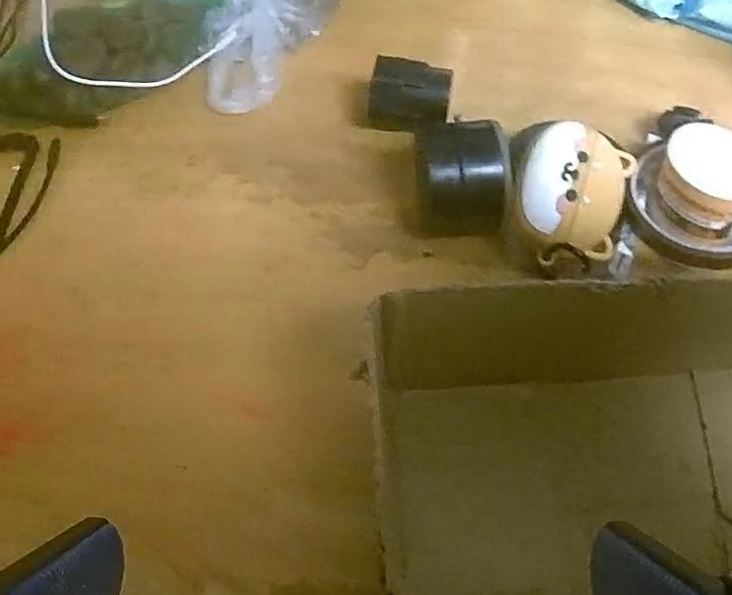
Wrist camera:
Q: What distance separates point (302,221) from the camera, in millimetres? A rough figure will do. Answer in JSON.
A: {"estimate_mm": 406}
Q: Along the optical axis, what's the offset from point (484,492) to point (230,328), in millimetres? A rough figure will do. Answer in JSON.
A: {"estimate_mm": 61}
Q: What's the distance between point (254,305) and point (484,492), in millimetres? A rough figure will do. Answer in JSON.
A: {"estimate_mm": 150}
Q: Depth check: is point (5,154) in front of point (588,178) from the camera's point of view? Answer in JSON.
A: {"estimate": false}
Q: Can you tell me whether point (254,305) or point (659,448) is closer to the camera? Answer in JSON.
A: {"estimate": "point (659,448)"}
